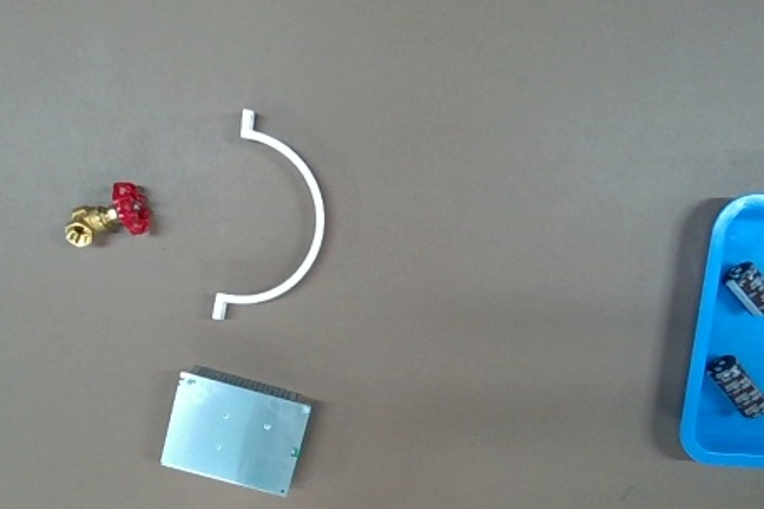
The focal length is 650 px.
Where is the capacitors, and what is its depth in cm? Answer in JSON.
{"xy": [743, 387], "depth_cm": 62.5}
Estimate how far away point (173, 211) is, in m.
0.63
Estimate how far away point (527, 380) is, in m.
0.66
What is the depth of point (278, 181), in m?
0.63
